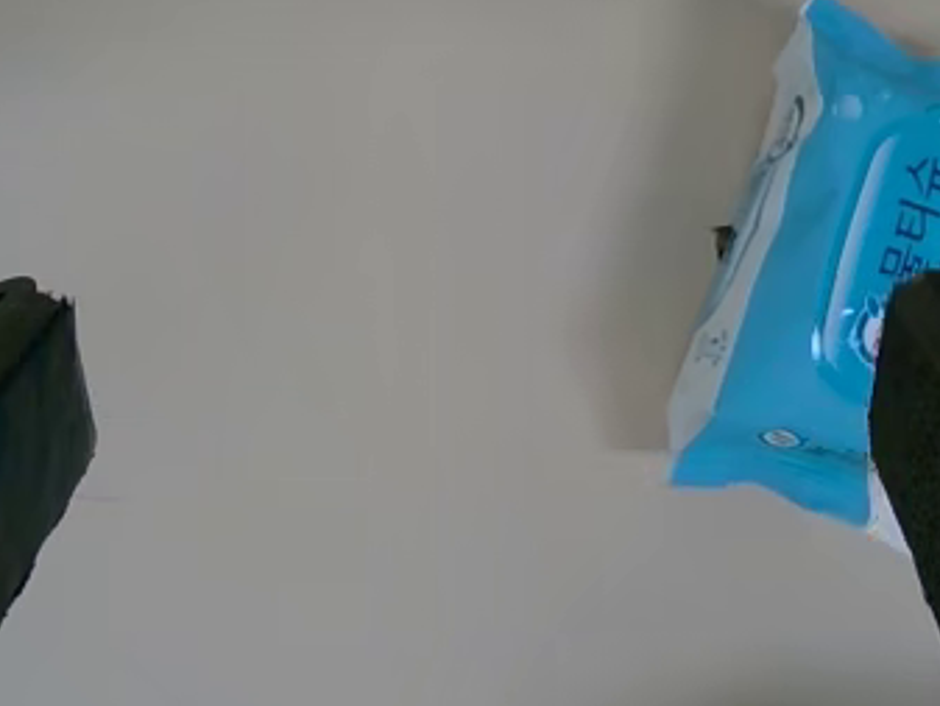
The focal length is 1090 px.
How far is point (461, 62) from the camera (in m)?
0.333
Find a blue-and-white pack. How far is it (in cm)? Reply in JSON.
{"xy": [893, 157], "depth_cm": 29.3}
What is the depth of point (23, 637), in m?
0.289
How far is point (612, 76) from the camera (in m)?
0.341
